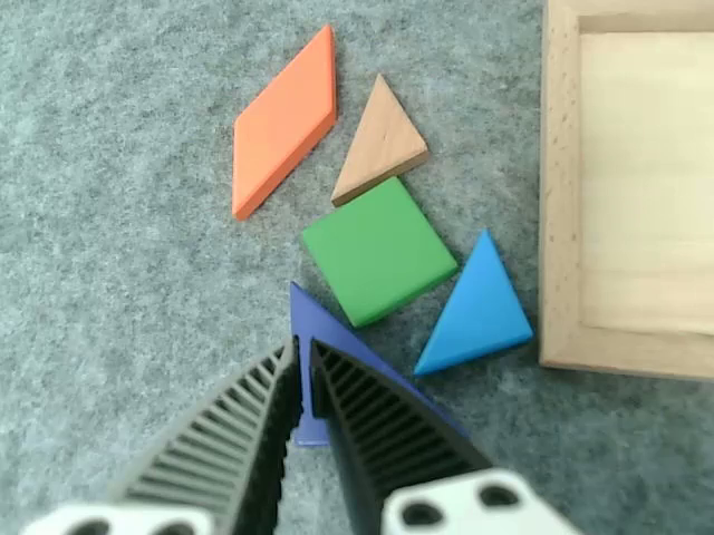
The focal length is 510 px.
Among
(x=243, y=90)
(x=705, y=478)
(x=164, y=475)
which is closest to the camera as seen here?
(x=164, y=475)

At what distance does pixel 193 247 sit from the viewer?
169 mm

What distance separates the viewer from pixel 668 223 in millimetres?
139

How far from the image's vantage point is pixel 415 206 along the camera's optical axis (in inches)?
5.89

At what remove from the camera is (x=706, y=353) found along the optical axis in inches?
5.17

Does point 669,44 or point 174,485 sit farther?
point 669,44

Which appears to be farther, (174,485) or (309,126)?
(309,126)

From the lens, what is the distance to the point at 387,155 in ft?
0.524

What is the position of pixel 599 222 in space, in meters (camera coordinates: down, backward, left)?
(-0.011, -0.142, -0.071)

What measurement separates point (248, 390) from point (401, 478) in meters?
0.041

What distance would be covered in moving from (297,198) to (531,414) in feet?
0.317

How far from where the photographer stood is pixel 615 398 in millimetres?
140

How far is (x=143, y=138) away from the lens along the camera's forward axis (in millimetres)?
183

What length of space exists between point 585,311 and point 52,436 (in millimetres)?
163

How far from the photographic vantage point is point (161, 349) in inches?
6.34

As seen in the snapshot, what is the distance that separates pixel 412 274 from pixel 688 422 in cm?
8.4

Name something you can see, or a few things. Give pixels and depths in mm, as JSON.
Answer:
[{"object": "orange parallelogram", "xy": [283, 120], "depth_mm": 171}, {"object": "light blue triangle", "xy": [479, 313], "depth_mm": 137}, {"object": "dark blue triangle", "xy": [309, 318], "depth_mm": 142}, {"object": "tan triangle", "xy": [383, 144], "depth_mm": 162}, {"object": "green square", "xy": [380, 252], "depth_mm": 149}]

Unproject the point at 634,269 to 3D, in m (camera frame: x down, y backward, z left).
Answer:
(0.002, -0.139, -0.079)
